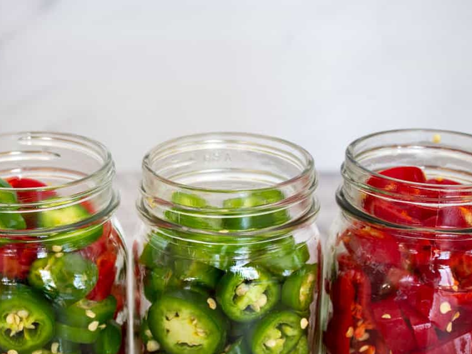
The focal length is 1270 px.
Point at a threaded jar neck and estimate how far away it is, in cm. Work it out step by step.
Location: (229, 183)
Edge pixels: (142, 180), (316, 186)
Size in pixels = √((316 - 142)² + (186 - 180)²) = 174 px
True size ≈ 7.2 cm
Depth = focal length × true size / size in pixels = 1270 × 7.2 / 174 = 52.6 cm
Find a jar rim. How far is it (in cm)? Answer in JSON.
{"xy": [22, 161], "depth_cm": 55.8}
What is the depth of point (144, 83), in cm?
60.7
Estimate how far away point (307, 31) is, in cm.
59.4
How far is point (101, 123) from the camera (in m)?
0.62
